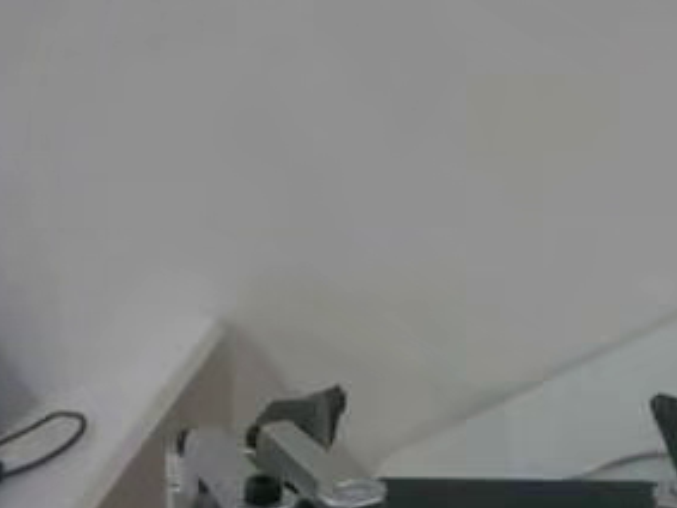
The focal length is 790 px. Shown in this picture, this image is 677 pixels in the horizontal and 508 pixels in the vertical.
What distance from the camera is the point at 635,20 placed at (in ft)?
2.086

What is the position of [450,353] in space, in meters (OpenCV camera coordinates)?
(0.111, 0.096, 0.764)

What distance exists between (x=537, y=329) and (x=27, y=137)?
0.511m

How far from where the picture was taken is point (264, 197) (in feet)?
2.474

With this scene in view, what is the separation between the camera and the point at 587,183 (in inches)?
27.06

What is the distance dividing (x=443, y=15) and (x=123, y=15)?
286 millimetres

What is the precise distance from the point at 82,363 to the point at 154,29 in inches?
13.47

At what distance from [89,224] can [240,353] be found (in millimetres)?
189

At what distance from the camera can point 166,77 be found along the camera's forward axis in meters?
0.738

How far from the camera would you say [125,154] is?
30.29 inches

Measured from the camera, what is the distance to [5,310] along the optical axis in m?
0.846

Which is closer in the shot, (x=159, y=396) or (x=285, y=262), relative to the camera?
(x=159, y=396)

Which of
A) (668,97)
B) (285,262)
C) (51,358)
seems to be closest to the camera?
(668,97)

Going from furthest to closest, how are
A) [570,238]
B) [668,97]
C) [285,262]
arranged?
1. [285,262]
2. [570,238]
3. [668,97]

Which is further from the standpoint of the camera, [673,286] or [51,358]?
[51,358]

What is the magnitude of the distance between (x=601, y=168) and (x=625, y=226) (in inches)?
2.33

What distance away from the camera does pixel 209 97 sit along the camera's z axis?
2.412ft

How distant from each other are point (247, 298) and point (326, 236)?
4.04 inches

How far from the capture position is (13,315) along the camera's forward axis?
846mm

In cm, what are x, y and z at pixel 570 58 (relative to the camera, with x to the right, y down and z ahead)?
(20.2, -17.0, 65.7)

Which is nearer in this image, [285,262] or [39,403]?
[285,262]

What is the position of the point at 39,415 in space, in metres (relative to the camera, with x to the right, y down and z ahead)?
(-0.276, 0.150, 0.804)

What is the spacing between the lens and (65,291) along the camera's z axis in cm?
82.6
